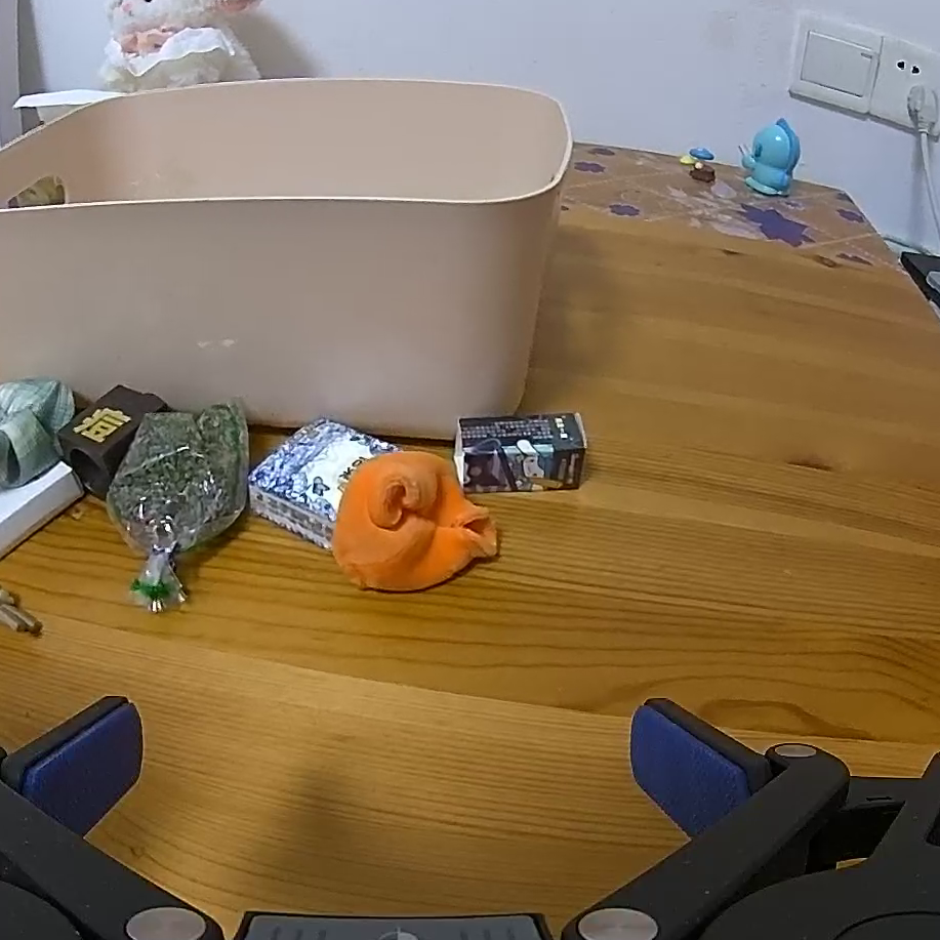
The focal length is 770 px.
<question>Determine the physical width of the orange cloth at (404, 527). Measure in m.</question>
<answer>about 0.051 m</answer>
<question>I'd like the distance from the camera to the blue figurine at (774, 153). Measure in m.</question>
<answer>about 0.556 m</answer>
